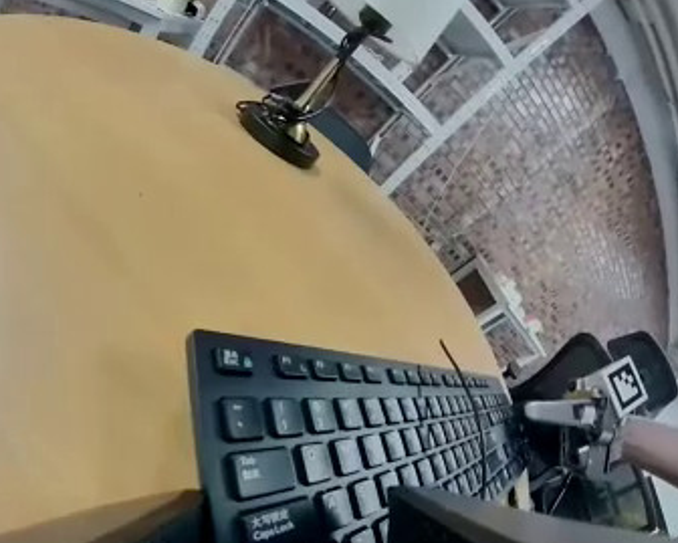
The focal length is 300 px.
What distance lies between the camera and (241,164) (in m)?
0.32

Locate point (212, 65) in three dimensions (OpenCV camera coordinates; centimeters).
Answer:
(-25.9, -47.4, 60.9)

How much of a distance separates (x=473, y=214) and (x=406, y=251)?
186.3cm

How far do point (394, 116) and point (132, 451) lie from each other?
6.448ft

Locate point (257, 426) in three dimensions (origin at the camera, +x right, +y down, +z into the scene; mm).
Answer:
(-30, 58, 101)

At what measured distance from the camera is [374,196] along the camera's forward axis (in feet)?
2.29

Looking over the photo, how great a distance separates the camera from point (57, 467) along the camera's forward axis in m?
0.06

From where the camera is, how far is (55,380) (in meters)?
0.08

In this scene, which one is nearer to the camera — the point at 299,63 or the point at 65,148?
the point at 65,148

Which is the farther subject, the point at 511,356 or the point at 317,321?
the point at 511,356

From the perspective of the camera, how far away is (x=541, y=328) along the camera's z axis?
2.35 meters

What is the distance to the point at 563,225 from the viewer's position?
7.376ft

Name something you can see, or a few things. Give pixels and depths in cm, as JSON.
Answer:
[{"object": "keyboard", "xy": [346, 435], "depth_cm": 12.4}]

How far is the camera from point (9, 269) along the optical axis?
0.287ft

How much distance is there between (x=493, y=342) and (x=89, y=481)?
337.6cm

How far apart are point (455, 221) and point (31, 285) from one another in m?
2.37

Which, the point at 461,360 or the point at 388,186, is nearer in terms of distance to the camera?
the point at 461,360

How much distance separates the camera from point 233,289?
0.18m
